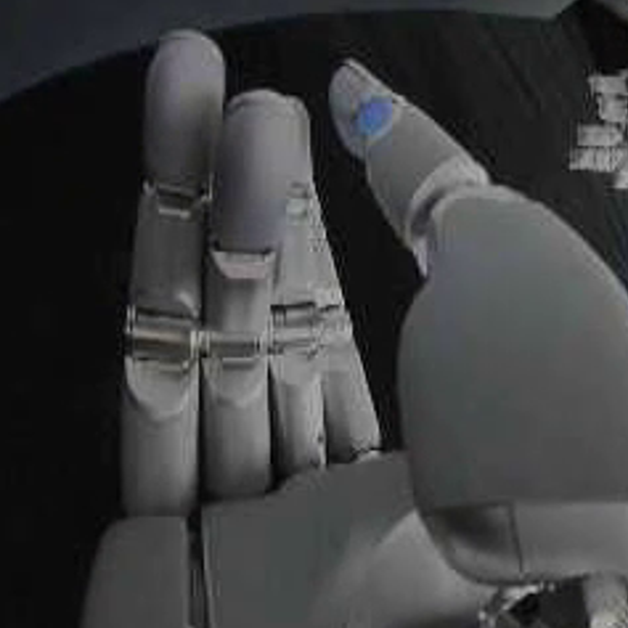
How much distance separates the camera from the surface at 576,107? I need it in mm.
Close to 1293mm.
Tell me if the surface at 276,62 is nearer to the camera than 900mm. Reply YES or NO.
YES
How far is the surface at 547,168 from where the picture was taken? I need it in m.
Its depth is about 1.081m.
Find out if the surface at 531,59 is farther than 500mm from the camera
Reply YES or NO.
YES
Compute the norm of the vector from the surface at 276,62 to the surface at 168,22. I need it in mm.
It's about 526mm.
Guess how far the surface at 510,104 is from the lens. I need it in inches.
Somewhere near 39.7in.
